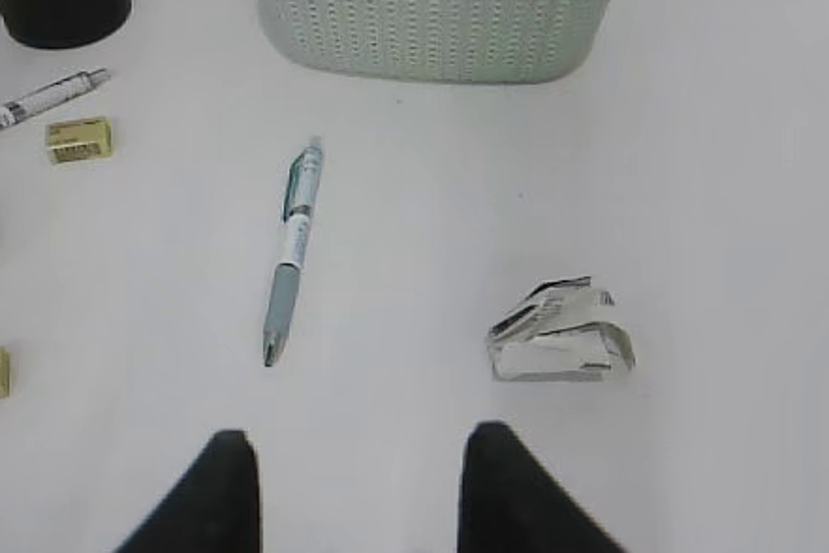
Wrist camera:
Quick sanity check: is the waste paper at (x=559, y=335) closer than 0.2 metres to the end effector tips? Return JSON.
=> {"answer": false}
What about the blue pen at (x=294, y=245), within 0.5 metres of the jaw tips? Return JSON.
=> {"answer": true}
